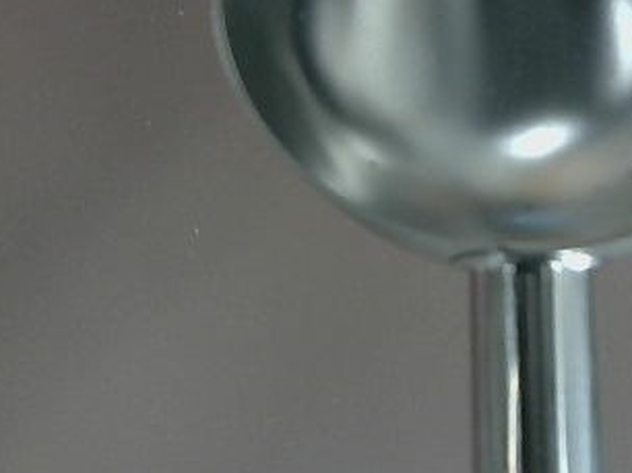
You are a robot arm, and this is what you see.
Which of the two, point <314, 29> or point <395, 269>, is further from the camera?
point <395, 269>
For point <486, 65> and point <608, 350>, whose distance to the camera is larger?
point <608, 350>
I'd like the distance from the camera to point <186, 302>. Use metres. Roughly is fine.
0.36
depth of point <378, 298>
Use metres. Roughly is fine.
0.36
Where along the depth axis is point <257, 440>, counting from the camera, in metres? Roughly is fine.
0.38
